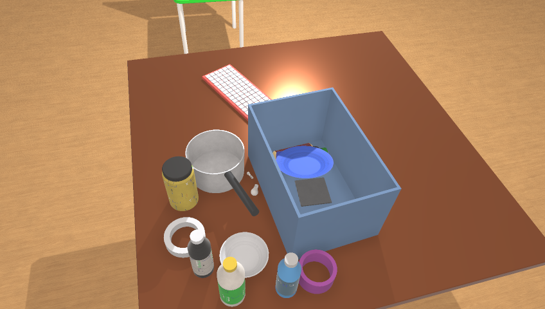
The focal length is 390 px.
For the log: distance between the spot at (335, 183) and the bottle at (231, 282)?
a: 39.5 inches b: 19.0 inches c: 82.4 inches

b: 19.0 inches

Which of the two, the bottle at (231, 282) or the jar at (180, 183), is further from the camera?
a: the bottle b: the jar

b: the jar

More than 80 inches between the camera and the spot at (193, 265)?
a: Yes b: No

b: No

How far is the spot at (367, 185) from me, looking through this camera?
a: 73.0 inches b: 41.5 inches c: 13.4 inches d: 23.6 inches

b: 41.5 inches

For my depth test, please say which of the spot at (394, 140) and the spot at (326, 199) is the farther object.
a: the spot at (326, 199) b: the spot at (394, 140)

b: the spot at (394, 140)

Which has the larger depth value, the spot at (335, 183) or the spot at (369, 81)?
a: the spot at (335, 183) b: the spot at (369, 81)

b: the spot at (369, 81)

